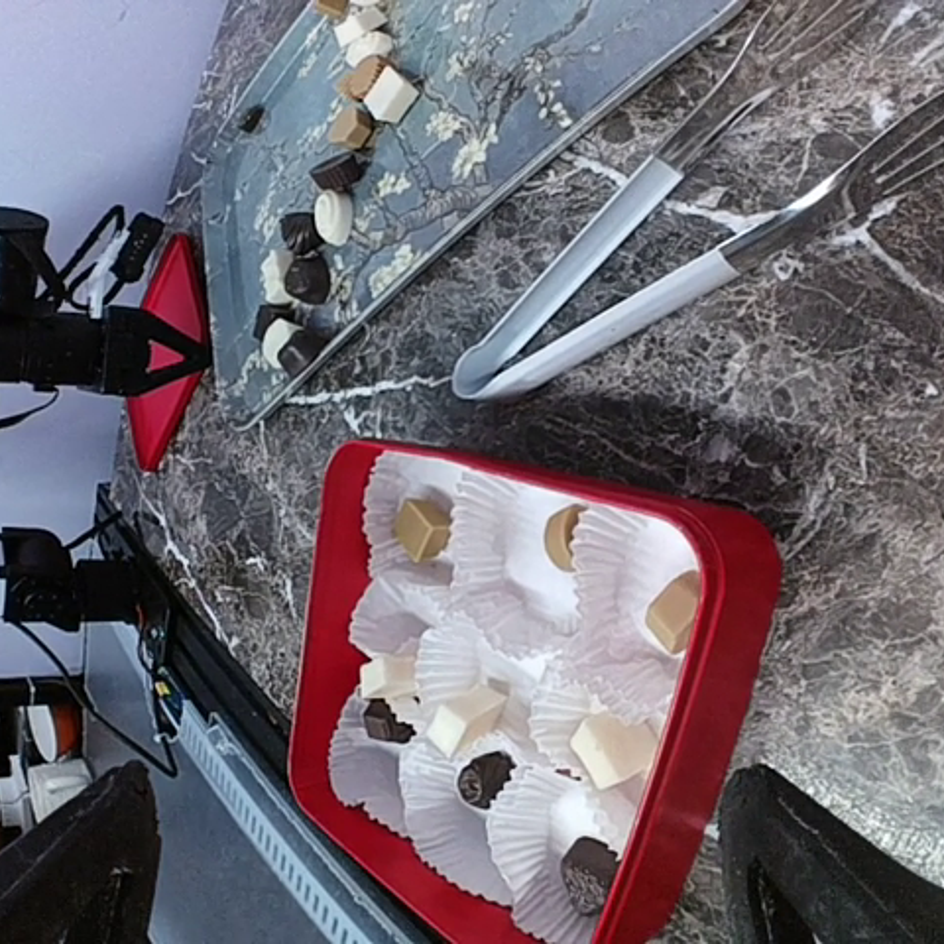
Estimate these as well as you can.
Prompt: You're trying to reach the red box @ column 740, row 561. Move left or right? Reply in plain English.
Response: Right.

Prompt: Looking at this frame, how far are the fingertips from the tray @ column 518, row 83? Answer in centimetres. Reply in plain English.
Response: 31.8 cm away.

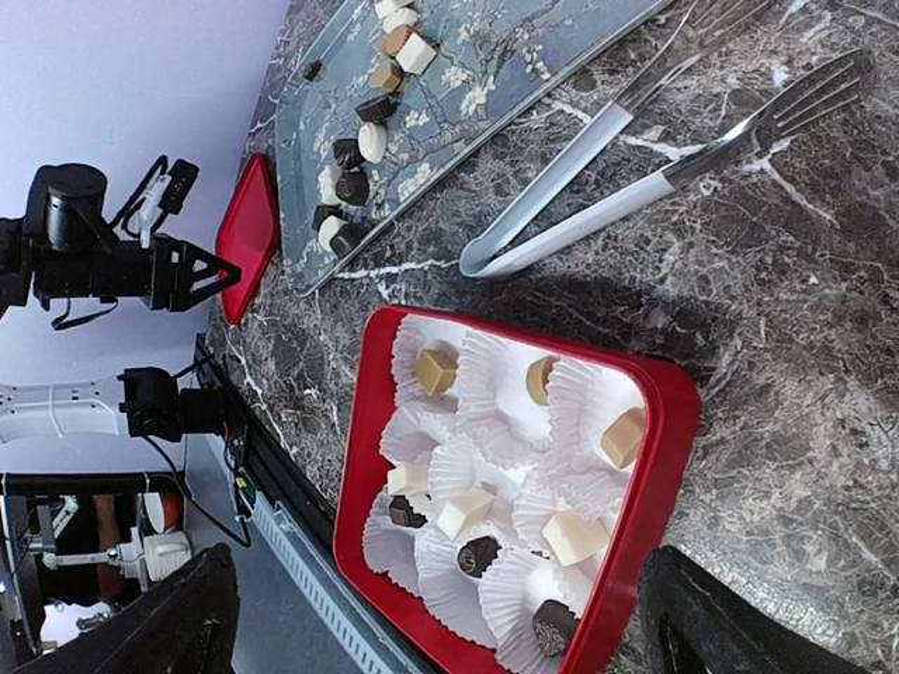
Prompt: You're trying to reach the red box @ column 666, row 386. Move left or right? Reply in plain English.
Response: Right.

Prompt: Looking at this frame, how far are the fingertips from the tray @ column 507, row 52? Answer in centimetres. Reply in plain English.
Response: 31.1 cm away.

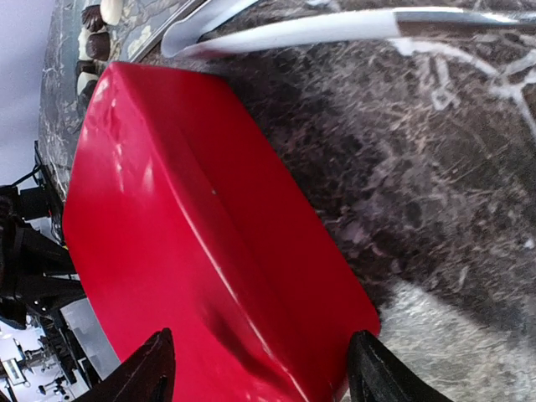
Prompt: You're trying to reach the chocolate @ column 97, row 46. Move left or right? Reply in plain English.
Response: Left.

